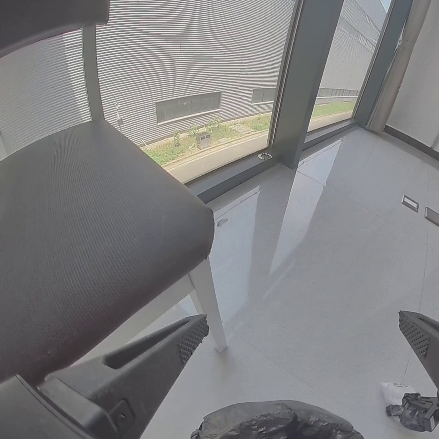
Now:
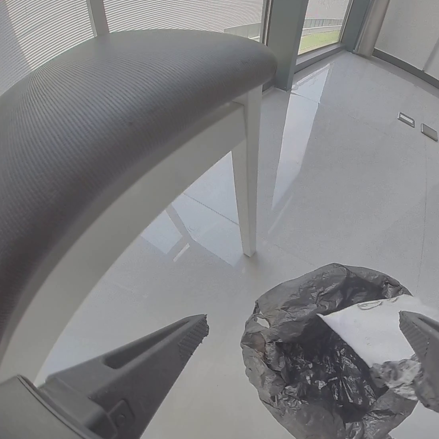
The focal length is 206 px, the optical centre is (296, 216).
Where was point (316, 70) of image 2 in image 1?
[326, 147]
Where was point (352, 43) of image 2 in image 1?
[365, 119]
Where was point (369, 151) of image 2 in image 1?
[367, 242]
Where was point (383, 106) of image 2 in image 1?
[388, 188]
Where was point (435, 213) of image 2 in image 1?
[430, 312]
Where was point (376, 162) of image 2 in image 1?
[372, 255]
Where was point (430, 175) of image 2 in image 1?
[430, 268]
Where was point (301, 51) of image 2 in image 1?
[312, 128]
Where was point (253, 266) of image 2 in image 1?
[222, 362]
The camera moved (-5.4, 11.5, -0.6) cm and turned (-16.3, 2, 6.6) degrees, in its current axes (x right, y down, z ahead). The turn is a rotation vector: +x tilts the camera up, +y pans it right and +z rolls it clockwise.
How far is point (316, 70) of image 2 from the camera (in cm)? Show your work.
Same point in image 1: (326, 147)
Lens distortion: too large to triangulate
Depth by eye: about 127.9 cm
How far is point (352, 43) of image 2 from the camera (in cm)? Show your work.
Same point in image 1: (365, 119)
Lens distortion: too large to triangulate
Depth by eye: about 174.8 cm
